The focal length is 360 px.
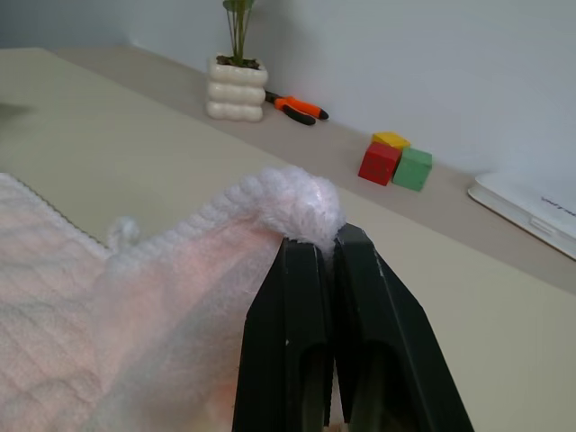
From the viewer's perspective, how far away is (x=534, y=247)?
410 mm

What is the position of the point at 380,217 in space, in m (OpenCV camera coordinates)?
(0.106, 0.001, 0.396)

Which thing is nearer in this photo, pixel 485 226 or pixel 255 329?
pixel 255 329

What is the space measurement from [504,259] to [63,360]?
402 mm

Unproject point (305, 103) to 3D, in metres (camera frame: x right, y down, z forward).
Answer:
(0.035, -0.194, 0.612)

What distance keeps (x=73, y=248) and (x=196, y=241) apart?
203 mm

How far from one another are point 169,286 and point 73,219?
0.22 m

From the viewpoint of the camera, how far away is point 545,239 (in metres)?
0.42

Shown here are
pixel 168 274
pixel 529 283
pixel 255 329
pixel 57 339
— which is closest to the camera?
pixel 255 329

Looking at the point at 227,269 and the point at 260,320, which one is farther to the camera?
the point at 227,269

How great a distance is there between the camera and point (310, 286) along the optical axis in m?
0.07

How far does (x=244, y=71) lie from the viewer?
50.7 centimetres

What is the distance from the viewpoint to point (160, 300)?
13.0cm

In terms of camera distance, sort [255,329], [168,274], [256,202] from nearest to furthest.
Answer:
1. [255,329]
2. [256,202]
3. [168,274]

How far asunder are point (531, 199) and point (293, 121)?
0.36m

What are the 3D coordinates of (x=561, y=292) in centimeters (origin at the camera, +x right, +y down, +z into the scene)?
(27.4, 7.5, 35.0)

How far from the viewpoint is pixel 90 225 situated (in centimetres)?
29.3

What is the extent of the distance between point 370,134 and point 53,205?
1.534 ft

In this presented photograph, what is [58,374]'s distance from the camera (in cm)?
16.6

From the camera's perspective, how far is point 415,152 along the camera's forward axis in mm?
470

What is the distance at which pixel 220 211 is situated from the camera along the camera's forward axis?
0.352 ft

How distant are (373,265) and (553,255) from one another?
443mm

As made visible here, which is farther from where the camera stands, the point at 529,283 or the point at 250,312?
the point at 529,283
